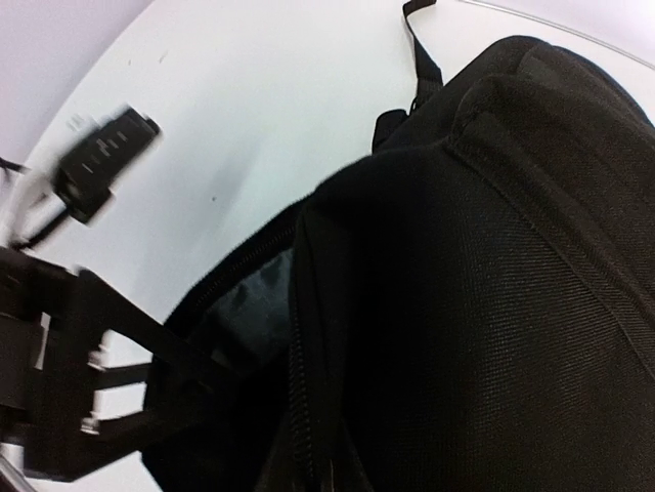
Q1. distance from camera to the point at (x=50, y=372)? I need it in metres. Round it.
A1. 0.08 m

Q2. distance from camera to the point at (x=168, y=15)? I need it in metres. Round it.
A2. 0.46 m

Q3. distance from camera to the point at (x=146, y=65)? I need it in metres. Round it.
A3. 0.40 m

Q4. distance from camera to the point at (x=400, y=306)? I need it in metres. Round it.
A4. 0.11 m

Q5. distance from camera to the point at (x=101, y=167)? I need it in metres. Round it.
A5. 0.12 m

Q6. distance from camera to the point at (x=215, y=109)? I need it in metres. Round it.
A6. 0.34 m

